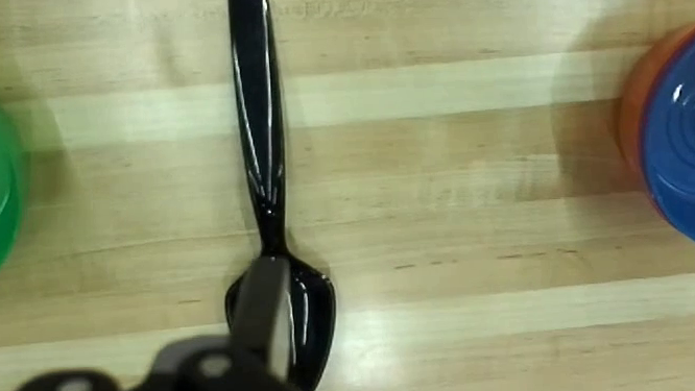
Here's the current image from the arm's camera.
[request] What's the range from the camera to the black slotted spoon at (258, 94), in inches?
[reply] 14.8 in.
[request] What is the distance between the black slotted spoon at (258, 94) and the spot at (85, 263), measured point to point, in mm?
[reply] 131 mm.
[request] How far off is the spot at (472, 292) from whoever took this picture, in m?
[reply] 0.426 m.
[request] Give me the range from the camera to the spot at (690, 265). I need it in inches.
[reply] 17.0 in.
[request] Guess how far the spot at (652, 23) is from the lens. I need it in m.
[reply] 0.395 m.
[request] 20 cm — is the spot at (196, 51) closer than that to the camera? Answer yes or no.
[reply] No.
